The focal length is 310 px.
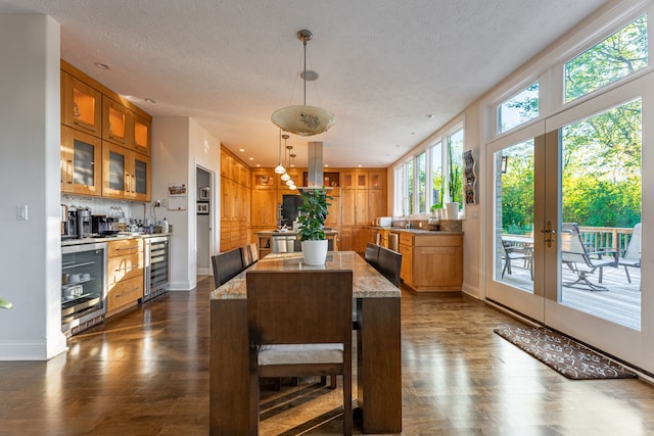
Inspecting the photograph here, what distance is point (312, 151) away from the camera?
21.0 feet

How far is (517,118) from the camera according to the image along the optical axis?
350 centimetres

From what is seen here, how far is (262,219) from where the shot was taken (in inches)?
370

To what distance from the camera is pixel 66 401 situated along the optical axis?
183 cm

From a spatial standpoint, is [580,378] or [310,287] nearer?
[310,287]

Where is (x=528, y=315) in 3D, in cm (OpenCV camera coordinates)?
(210, 101, 323)

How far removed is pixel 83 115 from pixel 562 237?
5.01 m

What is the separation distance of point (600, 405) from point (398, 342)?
1.34 meters

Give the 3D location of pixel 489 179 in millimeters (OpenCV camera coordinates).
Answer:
(2061, -491, 3936)

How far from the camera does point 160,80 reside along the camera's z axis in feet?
11.5

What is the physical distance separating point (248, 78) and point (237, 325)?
2881 millimetres

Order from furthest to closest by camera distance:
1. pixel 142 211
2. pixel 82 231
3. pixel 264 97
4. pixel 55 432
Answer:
pixel 142 211 > pixel 264 97 > pixel 82 231 > pixel 55 432

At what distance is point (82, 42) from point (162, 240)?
2566mm

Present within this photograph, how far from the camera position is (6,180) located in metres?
2.43

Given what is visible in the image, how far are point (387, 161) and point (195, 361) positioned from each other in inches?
283

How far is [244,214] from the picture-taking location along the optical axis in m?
8.56

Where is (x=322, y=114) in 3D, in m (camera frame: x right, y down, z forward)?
(-0.03, -0.77, 2.32)

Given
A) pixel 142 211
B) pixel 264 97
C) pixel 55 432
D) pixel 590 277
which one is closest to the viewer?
pixel 55 432

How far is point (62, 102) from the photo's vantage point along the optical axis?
3.03 meters

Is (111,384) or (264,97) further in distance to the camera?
(264,97)

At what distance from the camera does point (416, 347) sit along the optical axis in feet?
8.57

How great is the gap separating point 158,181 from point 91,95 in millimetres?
1490

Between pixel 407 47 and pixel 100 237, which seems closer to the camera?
pixel 407 47
